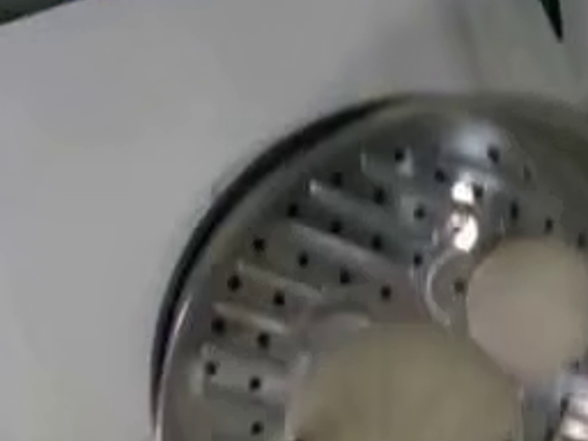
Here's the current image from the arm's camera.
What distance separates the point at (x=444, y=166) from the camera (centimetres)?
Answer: I'd estimate 40.7 centimeters.
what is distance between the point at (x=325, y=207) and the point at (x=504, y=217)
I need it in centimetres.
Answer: Somewhere around 10.4 centimeters.
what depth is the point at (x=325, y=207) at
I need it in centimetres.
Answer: It's roughly 39.2 centimeters from the lens.
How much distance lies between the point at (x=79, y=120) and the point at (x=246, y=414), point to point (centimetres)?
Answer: About 22.9 centimeters, straight-line.
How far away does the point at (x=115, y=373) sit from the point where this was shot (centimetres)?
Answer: The camera is 52.3 centimeters from the point at (x=115, y=373).
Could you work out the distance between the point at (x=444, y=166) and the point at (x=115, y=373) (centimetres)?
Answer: It comes to 26.7 centimeters.
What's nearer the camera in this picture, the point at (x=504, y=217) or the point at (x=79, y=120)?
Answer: The point at (x=504, y=217).
